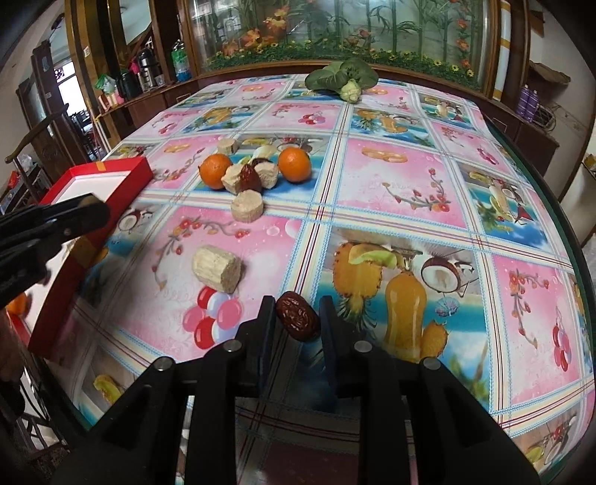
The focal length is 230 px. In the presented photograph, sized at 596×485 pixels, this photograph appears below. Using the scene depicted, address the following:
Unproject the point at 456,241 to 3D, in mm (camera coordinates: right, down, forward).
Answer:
(130, -3, 152)

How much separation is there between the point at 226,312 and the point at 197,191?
0.447ft

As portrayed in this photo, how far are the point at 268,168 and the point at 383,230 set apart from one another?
0.356 ft

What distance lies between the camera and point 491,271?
0.433 feet

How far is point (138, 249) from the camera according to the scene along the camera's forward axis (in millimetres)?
170

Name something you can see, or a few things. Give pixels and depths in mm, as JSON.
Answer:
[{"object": "wrinkled red date", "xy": [298, 316], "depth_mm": 108}, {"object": "leafy green vegetable", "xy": [343, 79], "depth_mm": 330}, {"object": "box", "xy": [112, 180], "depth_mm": 245}]

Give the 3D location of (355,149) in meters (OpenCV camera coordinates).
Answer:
(0.068, -0.109, 0.239)

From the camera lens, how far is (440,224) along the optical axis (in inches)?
6.49

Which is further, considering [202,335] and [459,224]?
[459,224]

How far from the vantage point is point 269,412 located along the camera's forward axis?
0.09 m

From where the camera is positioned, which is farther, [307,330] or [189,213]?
[189,213]

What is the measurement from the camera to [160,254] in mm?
164

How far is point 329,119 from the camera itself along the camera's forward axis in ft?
0.99

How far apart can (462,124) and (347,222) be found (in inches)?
15.77

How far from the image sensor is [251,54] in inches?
38.08

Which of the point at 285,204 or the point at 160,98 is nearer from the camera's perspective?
the point at 285,204

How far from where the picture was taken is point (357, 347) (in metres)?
0.07

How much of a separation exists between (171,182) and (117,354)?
0.631ft
